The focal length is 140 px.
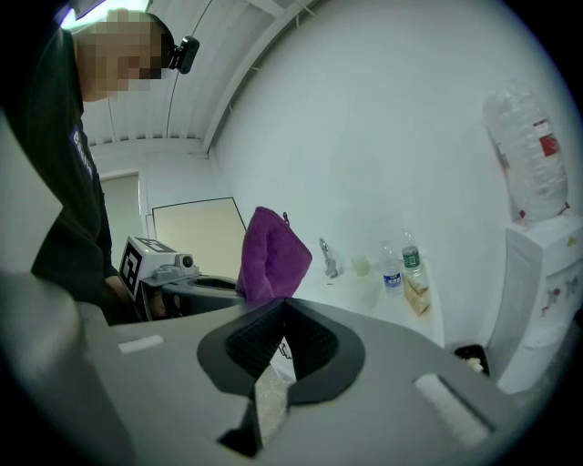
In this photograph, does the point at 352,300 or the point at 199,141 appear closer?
the point at 352,300

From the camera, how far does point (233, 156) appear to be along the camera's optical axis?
4.757ft

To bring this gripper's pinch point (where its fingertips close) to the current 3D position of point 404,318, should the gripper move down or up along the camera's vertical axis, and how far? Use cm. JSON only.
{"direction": "down", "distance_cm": 20.9}

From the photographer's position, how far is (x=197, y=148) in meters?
1.73

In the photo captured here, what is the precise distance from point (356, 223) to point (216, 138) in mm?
2247

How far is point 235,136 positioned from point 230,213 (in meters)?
0.91

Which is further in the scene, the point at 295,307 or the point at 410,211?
the point at 410,211

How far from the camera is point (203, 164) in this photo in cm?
177.1

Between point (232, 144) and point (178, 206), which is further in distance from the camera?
point (232, 144)

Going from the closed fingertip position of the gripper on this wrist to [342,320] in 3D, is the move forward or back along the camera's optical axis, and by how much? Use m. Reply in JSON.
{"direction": "back", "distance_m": 0.038}

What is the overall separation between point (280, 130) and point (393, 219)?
0.98 m

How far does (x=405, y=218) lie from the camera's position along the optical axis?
20.69 inches

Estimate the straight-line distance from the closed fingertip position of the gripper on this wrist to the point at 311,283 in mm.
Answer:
830

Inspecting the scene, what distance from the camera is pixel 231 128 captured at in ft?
4.60

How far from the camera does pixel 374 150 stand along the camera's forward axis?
554 mm

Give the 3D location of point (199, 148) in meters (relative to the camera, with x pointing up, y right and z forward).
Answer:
(1.264, -1.409, 1.750)

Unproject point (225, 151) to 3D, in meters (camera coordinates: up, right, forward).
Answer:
(1.028, -0.836, 1.581)

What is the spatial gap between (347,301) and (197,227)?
4.679 ft

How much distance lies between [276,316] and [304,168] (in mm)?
902

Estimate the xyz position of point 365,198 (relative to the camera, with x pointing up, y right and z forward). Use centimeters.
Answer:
(15.6, 39.7, 64.4)

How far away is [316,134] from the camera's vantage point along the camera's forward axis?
74.1cm

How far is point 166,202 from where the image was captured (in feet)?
4.30

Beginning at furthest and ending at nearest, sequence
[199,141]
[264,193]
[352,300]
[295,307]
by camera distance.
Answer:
1. [199,141]
2. [264,193]
3. [352,300]
4. [295,307]

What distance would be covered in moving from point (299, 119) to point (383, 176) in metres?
0.67

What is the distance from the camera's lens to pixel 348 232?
0.75 meters

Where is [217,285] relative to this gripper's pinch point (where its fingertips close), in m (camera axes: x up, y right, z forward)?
(-0.029, -0.097, 0.073)

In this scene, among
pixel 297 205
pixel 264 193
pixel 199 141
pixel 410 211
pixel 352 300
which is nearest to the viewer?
pixel 410 211
